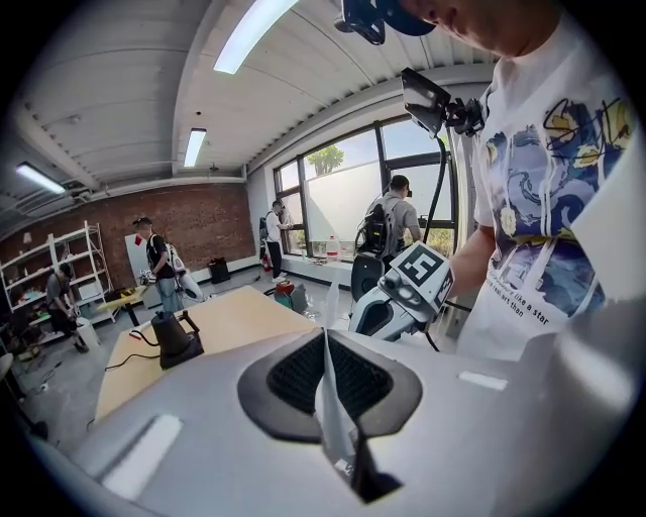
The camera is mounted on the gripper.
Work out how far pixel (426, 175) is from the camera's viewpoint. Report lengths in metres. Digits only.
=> 1.612
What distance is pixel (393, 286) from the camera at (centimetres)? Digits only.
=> 22.9
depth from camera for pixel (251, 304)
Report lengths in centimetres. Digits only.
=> 86.2
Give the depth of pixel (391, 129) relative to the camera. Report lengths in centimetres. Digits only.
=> 170.2
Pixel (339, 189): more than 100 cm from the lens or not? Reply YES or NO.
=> YES
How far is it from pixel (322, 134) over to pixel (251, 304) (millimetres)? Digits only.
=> 2629
